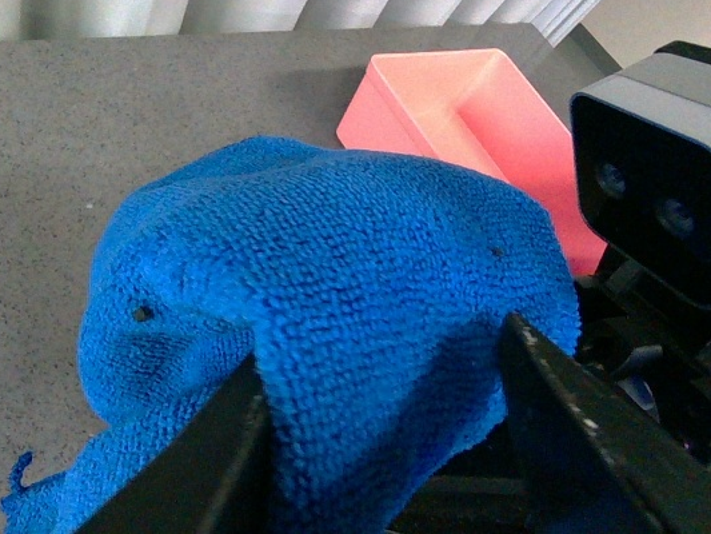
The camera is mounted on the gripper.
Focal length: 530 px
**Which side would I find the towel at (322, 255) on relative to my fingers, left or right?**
left

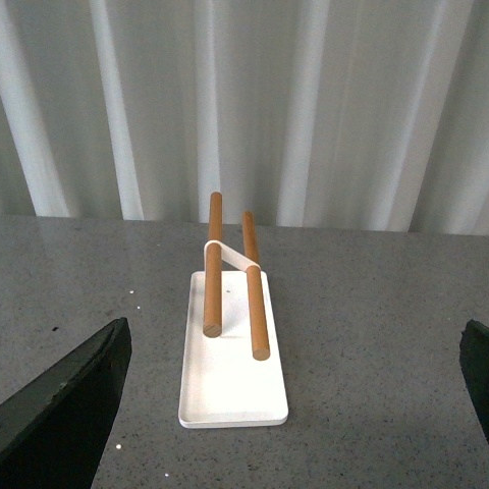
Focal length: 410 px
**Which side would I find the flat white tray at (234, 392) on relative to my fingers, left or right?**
left

